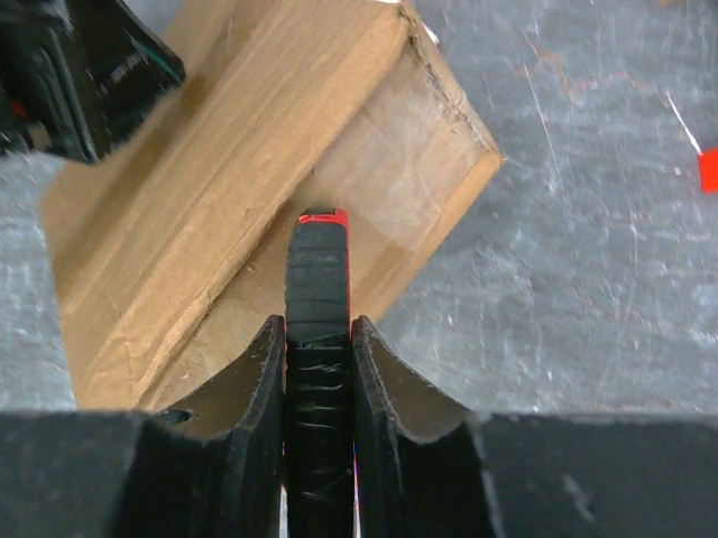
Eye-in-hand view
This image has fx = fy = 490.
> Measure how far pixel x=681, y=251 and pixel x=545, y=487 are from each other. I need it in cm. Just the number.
34.6
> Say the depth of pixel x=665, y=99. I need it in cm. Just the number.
31.8
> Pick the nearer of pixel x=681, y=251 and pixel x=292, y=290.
pixel x=292, y=290
